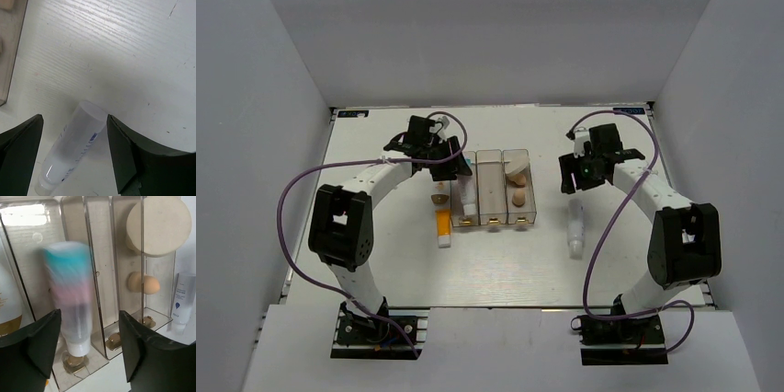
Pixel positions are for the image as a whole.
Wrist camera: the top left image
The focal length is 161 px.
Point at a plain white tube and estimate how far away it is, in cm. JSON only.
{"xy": [73, 142], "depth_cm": 20.2}
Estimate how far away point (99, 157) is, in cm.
25.1
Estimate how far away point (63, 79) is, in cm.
21.8
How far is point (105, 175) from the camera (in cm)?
26.1
